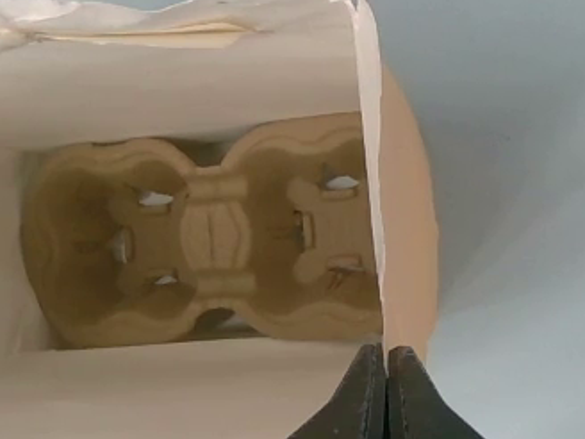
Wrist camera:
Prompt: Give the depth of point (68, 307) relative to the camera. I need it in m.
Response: Close to 0.368m.

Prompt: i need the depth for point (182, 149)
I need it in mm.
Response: Roughly 354mm.

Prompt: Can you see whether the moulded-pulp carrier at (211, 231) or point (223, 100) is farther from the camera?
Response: the moulded-pulp carrier at (211, 231)

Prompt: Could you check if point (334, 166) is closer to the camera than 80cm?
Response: yes

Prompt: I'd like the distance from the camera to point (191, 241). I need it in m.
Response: 0.356m.

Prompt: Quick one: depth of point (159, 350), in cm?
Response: Maybe 36.3cm.

